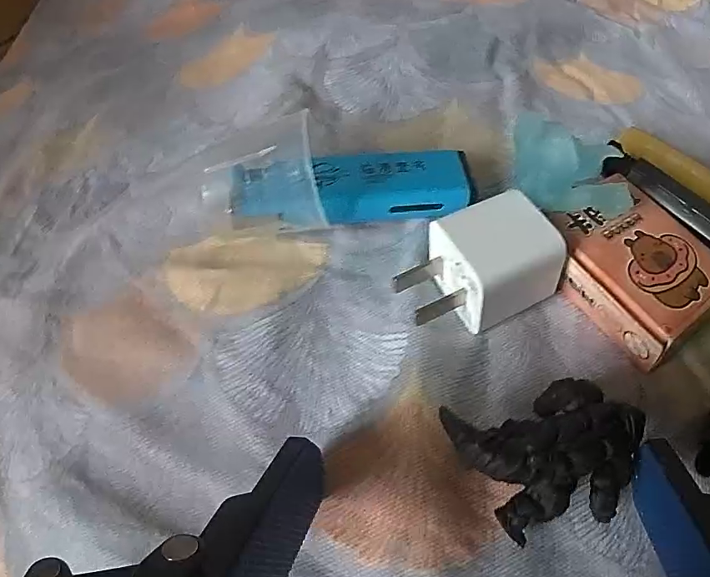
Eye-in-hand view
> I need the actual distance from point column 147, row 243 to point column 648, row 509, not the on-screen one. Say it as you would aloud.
One hundred seventy-two millimetres.
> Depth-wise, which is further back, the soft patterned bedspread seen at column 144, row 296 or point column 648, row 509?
The soft patterned bedspread seen at column 144, row 296.
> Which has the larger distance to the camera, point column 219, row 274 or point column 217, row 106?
Point column 217, row 106.
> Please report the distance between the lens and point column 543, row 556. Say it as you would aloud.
One hundred millimetres.
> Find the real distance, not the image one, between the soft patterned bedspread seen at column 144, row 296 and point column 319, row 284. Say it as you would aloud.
Fifty-nine millimetres.
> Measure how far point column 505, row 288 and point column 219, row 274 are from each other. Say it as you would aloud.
Eighty-nine millimetres.
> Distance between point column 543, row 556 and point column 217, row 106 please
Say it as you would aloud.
Two hundred thirteen millimetres.
